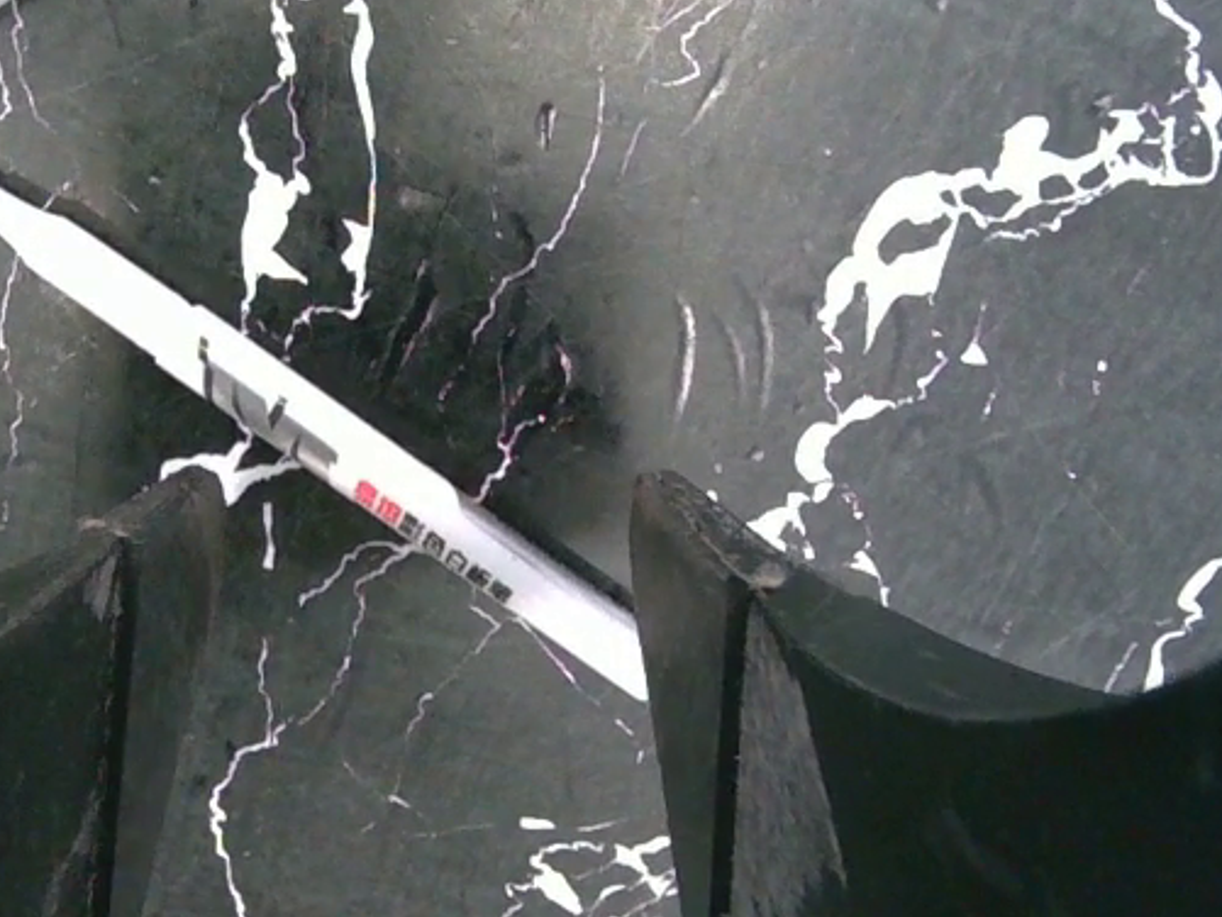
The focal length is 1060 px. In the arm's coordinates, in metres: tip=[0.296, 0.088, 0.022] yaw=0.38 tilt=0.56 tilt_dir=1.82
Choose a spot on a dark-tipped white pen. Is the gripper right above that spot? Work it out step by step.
Dark-tipped white pen: at (293, 428)
Going straight down, the gripper lands at: (418, 480)
Offset right in the image ≈ -0.017 m
Offset up in the image ≈ 0.009 m
Image right, in the arm's axes = (cos(yaw), sin(yaw)) = (cos(0.38), sin(0.38)) = (0.929, 0.371)
Image up, in the arm's axes = (-sin(yaw), cos(yaw)) = (-0.371, 0.929)
Move = offset right · image right + offset up · image up = -0.017 · (0.929, 0.371) + 0.009 · (-0.371, 0.929) = (-0.019, 0.002) m
Goal = tip + move = (0.296, 0.088) + (-0.019, 0.002) = (0.277, 0.090) m
Length of the move = √((-0.019)² + 0.002²) = 0.019 m
Lined up (within 0.02 m)? 0.019 < 0.02, so yes
